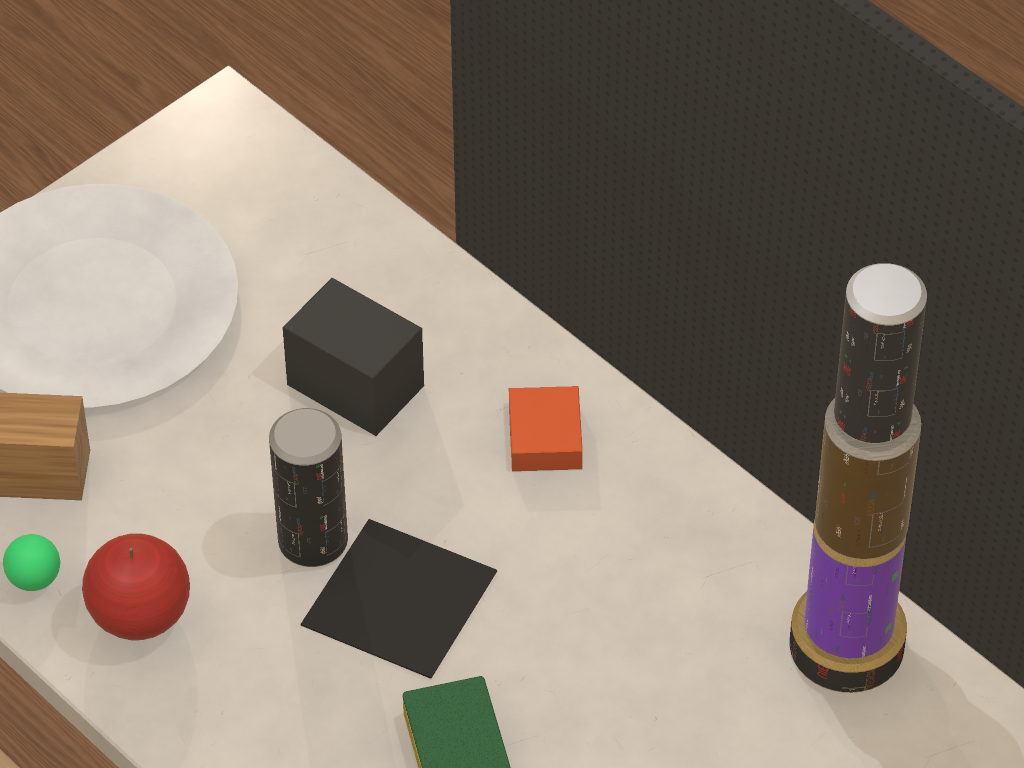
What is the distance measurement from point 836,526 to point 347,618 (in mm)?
401

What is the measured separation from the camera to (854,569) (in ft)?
8.590

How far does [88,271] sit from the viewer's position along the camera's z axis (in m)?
2.988

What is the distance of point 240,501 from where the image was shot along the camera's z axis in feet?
9.335

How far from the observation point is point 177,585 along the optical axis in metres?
2.727

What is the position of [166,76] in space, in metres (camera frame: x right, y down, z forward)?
(-0.387, -0.344, 4.153)

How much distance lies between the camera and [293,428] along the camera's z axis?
107.05 inches

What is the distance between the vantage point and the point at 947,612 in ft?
10.827

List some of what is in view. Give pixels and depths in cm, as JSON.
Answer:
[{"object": "can", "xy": [865, 490], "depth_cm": 254.7}, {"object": "tile", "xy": [399, 598], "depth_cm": 278.4}]

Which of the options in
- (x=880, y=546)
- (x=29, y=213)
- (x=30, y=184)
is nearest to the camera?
(x=880, y=546)

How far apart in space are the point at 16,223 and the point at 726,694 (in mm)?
721

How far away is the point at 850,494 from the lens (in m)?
2.555

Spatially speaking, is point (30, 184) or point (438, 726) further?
point (30, 184)

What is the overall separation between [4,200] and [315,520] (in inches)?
54.18

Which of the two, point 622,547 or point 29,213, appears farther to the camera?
point 29,213

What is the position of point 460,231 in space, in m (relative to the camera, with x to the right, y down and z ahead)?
(-0.050, -0.147, 3.587)

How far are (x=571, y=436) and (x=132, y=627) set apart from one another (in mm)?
376

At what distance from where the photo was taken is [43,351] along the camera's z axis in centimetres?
293.5
